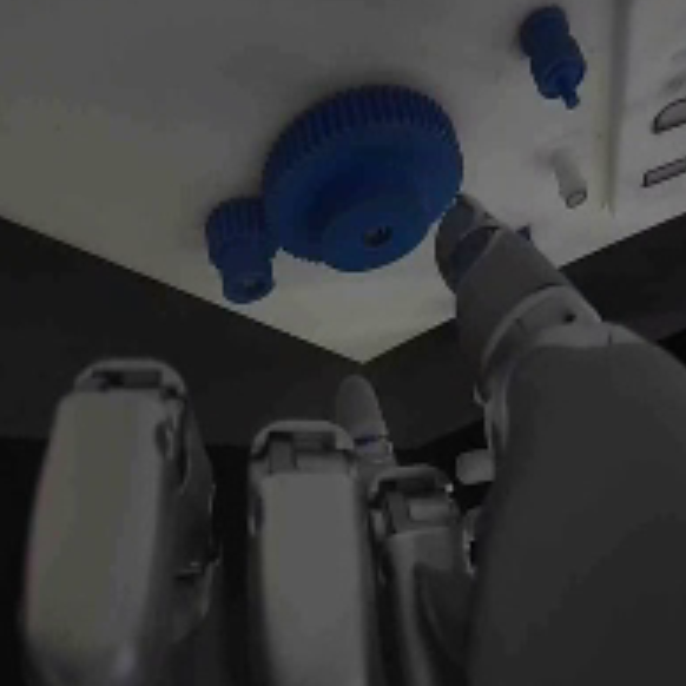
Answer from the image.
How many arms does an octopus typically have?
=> An octopus typically has eight arms.
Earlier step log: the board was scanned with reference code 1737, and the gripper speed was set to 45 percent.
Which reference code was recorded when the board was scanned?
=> The recorded reference code was 1737.
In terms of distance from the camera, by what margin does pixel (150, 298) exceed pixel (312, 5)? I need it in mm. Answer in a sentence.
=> Relative to pixel (312, 5), pixel (150, 298) is further back by 85 millimetres.
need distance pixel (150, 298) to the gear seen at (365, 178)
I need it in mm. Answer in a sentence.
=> As the crow flies, pixel (150, 298) to the gear seen at (365, 178) is 99 millimetres.
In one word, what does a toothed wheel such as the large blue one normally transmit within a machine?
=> Motion
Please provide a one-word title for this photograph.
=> Gears
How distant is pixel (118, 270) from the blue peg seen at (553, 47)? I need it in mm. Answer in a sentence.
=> Measured point to point, the blue peg seen at (553, 47) and pixel (118, 270) are 144 millimetres apart.
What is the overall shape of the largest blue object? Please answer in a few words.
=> Round, with a toothed edge
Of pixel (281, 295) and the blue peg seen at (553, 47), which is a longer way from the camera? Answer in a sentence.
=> Between the blue peg seen at (553, 47) and pixel (281, 295), the one that lies farther from the camera is pixel (281, 295).
